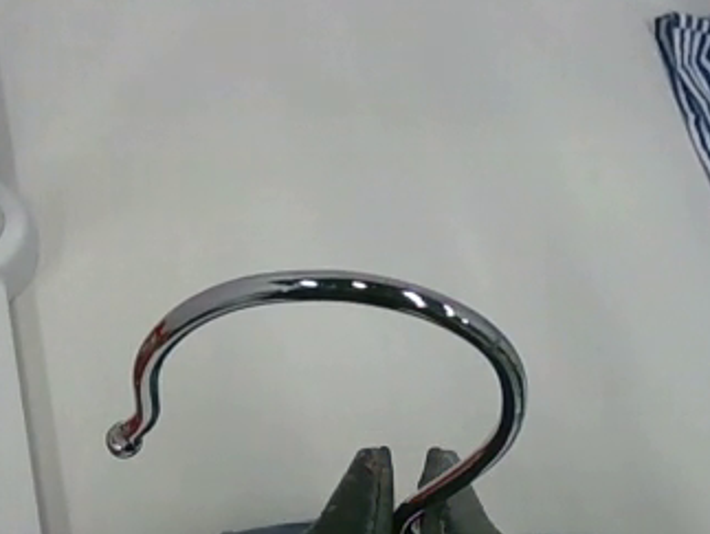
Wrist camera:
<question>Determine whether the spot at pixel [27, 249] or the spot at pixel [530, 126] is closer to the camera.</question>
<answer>the spot at pixel [27, 249]</answer>
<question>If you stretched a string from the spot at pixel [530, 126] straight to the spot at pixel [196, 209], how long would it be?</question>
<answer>approx. 20.5 cm</answer>
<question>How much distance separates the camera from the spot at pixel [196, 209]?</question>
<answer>approx. 44.1 cm</answer>
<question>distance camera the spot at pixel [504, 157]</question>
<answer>approx. 49.9 cm</answer>
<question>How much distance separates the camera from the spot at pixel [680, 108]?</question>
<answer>approx. 54.8 cm</answer>
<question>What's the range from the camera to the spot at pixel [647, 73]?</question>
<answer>approx. 55.9 cm</answer>
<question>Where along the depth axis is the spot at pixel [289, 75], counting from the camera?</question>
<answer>approx. 49.8 cm</answer>
